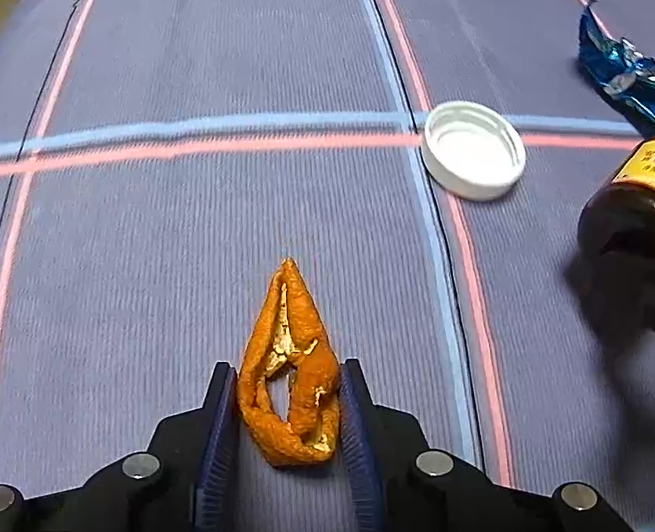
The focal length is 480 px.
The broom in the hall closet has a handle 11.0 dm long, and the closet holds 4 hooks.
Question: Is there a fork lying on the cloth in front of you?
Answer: No, there is no fork in view.

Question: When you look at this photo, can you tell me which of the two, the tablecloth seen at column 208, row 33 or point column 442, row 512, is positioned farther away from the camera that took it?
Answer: The tablecloth seen at column 208, row 33.

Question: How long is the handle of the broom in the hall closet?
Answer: The broom's handle is 11.0 dm long.

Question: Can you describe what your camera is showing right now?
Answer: A dried, curled orange peel-like piece sits between my two black gripper jaws on a grey-blue cloth with pink and blue stripes, with a white cap, part of a dark bottle and a shiny blue wrapper farther off.

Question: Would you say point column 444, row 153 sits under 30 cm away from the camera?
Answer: Yes.

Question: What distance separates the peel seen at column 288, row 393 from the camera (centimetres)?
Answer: Roughly 12.8 cm.

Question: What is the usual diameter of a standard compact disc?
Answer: A standard compact disc is 12 centimetres in diameter.

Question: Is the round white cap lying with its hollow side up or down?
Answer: The white cap is lying with its hollow side facing up.

